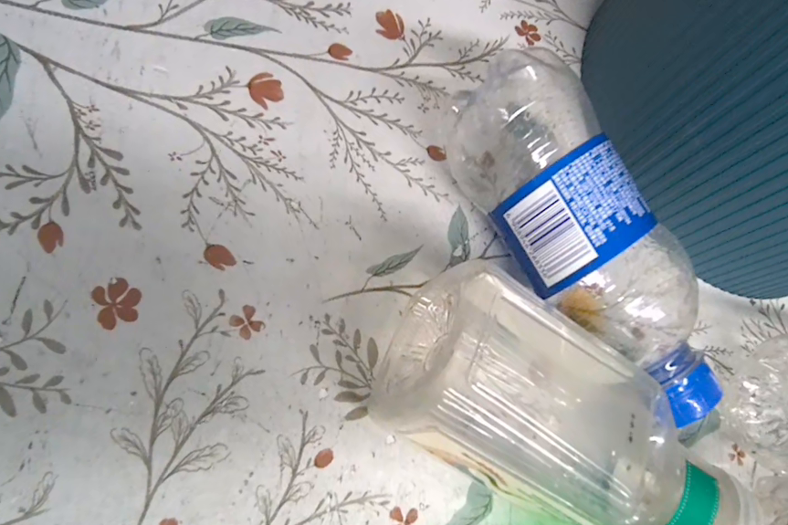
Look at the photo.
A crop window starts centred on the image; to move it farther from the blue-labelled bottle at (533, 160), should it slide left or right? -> left
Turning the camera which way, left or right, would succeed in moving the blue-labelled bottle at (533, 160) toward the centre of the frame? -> right
